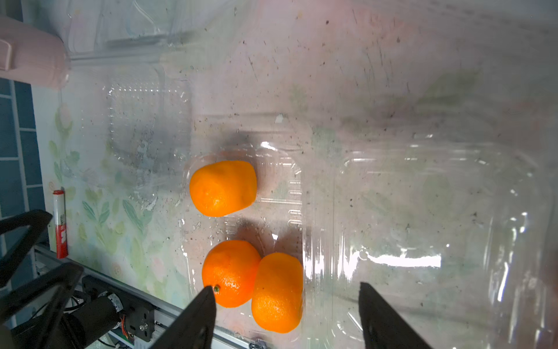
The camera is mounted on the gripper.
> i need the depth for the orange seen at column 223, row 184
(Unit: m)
approximately 0.205 meters
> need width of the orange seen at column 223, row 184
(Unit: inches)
approximately 2.9 inches
